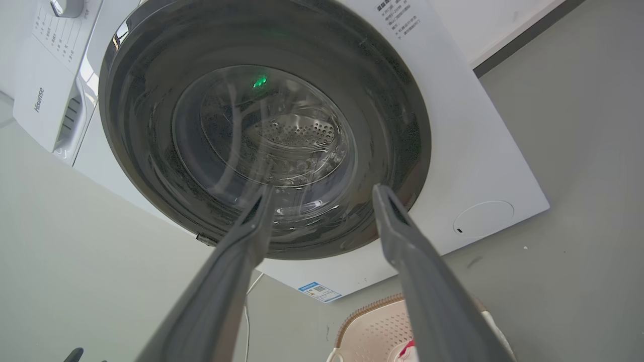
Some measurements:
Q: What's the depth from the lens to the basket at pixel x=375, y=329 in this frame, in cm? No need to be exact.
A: 53 cm, roughly.
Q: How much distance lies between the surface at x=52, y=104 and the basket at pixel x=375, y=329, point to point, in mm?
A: They're about 739 mm apart.
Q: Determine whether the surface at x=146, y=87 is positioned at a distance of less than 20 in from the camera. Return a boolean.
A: True
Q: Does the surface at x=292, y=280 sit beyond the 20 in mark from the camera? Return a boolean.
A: True
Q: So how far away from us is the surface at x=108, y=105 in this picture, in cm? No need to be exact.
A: 36 cm.
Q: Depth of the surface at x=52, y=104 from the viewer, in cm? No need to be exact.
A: The depth is 41 cm.
